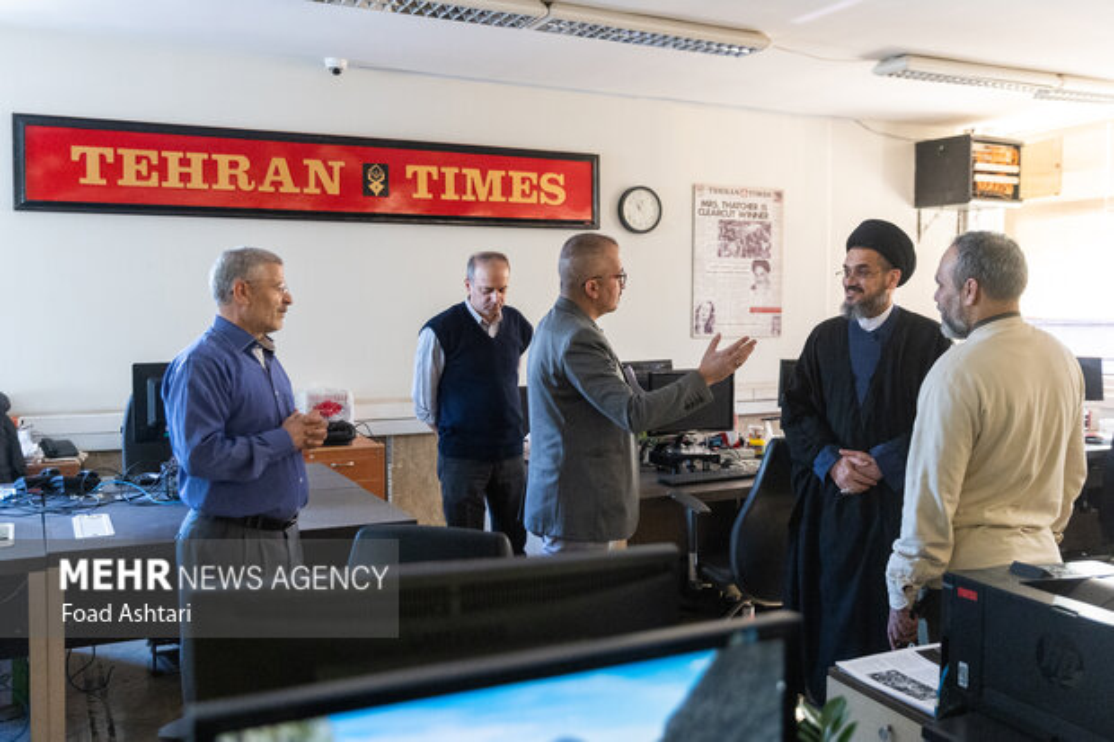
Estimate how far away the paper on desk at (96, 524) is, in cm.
276.0
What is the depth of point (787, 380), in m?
5.086
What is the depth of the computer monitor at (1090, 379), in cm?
582.4
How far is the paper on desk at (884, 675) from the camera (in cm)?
171.4
